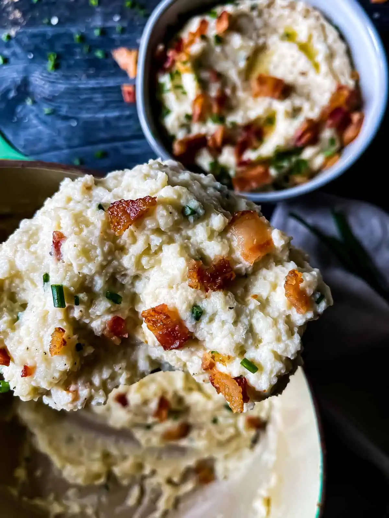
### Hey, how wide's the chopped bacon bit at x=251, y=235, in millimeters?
Around 9 millimeters, I'd say.

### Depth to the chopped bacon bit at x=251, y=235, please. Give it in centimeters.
Estimated at 18.9 centimeters.

